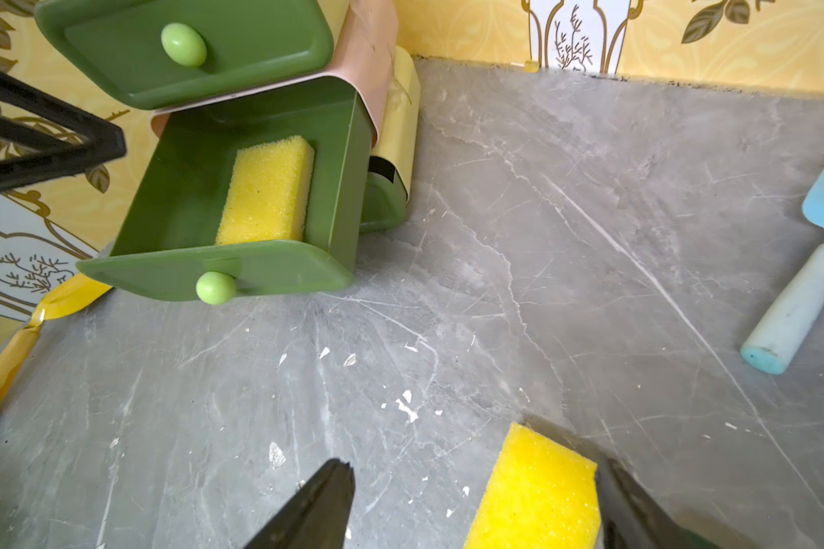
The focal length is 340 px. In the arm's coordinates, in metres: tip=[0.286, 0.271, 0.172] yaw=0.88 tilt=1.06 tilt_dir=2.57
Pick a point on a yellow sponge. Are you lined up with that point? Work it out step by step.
Yellow sponge: at (532, 536)
Where the gripper would land if lowered vertically: (514, 504)
Error right in the picture ≈ 0.010 m
Error up in the picture ≈ -0.015 m
Picture right, in the arm's axes = (cos(yaw), sin(yaw)) = (cos(0.88), sin(0.88)) = (0.637, 0.771)
Picture up, in the arm's axes = (-sin(yaw), cos(yaw)) = (-0.771, 0.637)
Move = error right × picture right + error up × picture up = 0.010 × (0.637, 0.771) + (-0.015) × (-0.771, 0.637) = (0.018, -0.002) m
Target = tip + move = (0.286, 0.271) + (0.018, -0.002) = (0.304, 0.269) m
Distance to move = √(0.018² + (-0.002)²) = 0.018 m
Lined up (within 0.02 m)? 0.018 < 0.02, so yes
